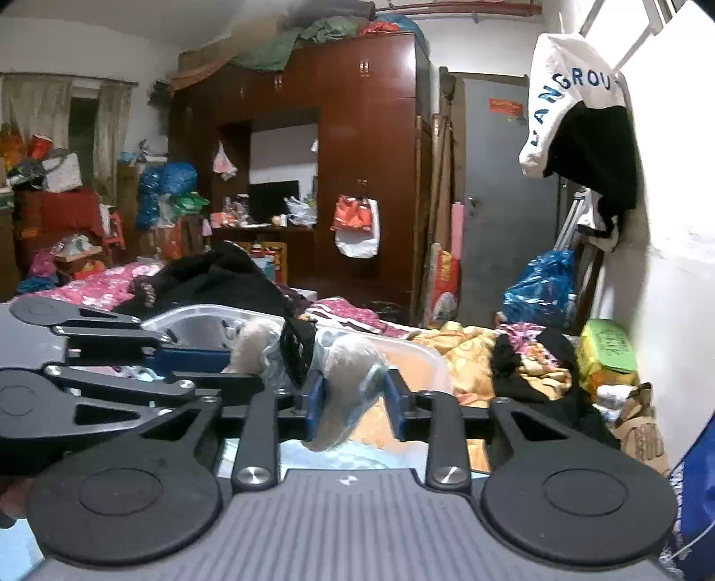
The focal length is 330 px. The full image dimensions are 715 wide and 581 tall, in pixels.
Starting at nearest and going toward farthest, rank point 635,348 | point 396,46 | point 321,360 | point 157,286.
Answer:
point 321,360 → point 635,348 → point 157,286 → point 396,46

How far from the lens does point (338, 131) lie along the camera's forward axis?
90.72 inches

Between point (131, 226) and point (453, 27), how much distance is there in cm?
371.2

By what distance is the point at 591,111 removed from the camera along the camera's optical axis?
0.806m

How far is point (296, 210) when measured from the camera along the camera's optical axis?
107.14 inches

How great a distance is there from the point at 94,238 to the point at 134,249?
22.76 inches

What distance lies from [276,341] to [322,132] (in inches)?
100.37

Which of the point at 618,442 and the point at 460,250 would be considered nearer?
the point at 618,442

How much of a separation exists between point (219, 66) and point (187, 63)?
25.64 inches

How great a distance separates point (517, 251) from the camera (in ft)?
7.619

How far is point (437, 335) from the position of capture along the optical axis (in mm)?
1156

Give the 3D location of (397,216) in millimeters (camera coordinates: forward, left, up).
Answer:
(2314, -303, 592)

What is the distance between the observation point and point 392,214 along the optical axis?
91.46 inches

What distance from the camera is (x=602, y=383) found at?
0.771 m

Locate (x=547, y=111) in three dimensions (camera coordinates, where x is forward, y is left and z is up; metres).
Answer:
(0.806, -0.615, 0.599)

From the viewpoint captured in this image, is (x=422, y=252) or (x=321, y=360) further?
(x=422, y=252)

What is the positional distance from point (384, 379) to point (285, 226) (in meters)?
2.732

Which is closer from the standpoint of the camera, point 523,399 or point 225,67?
point 523,399

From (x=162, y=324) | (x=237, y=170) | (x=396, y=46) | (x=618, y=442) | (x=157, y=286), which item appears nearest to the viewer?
(x=162, y=324)

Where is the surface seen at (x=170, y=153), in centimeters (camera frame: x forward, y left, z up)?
(302.3, 202.5, 161.2)

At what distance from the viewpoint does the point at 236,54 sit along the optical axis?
238.9cm

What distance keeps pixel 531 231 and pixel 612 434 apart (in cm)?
193.9

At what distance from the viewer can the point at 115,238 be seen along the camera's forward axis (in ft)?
9.084
